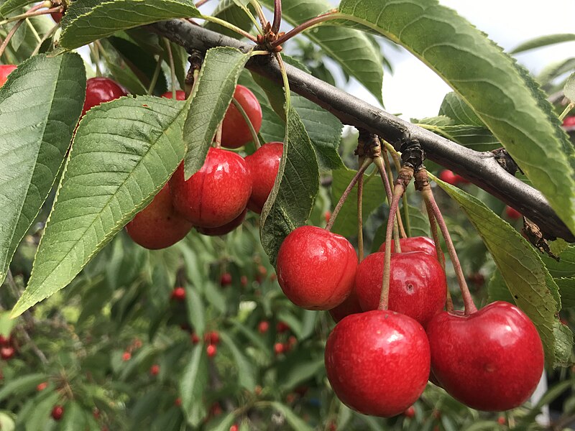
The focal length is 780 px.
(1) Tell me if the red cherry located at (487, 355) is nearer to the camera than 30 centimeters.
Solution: yes
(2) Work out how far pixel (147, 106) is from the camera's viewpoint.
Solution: Roughly 17.1 centimeters from the viewpoint.
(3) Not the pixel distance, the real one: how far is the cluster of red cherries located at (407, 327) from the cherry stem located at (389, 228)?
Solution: About 2.4 centimeters apart.
